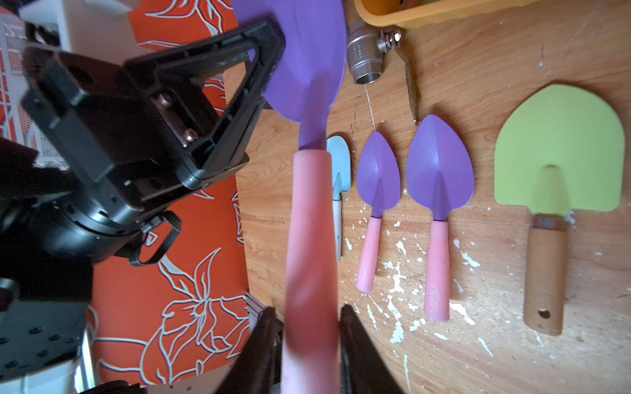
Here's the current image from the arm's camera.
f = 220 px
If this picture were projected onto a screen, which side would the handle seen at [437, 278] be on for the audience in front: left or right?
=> right
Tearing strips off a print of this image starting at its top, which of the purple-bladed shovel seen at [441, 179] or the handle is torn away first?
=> the purple-bladed shovel
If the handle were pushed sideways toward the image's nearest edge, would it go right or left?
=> right
